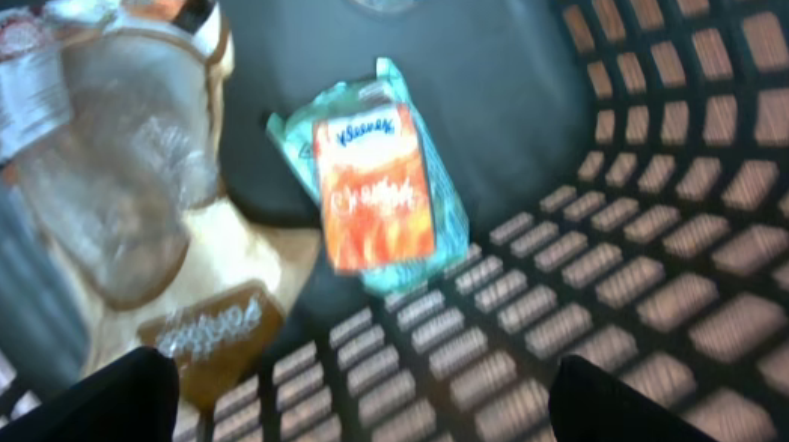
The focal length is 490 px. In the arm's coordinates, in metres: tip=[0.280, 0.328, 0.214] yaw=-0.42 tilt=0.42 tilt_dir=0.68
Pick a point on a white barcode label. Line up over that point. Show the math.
White barcode label: pixel (18, 89)
Going straight down, the gripper lands at: (296, 245)
Offset right in the image ≈ -0.123 m
Offset up in the image ≈ 0.072 m
Image right, in the arm's axes = (cos(yaw), sin(yaw)) = (cos(-0.42), sin(-0.42)) = (0.913, -0.408)
Image up, in the arm's axes = (-sin(yaw), cos(yaw)) = (0.408, 0.913)
Move = offset right × image right + offset up × image up = -0.123 × (0.913, -0.408) + 0.072 × (0.408, 0.913) = (-0.083, 0.116) m
New position = tip + move = (0.280, 0.328) + (-0.083, 0.116) = (0.197, 0.444) m
Length of the move = √((-0.083)² + 0.116²) = 0.143 m
Lined up to begin with (within 0.02 m)? 0.143 ≥ 0.02, so no
